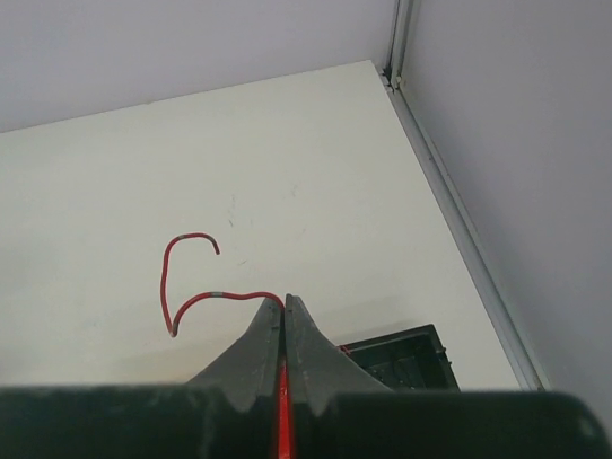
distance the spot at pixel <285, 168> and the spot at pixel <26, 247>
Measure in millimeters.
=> 394 millimeters or so.
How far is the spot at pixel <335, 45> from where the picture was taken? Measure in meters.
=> 0.766 meters from the camera.
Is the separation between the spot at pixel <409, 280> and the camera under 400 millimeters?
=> no
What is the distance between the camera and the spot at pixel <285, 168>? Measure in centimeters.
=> That's 67.3 centimeters.
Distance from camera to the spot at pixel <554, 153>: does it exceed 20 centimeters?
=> yes
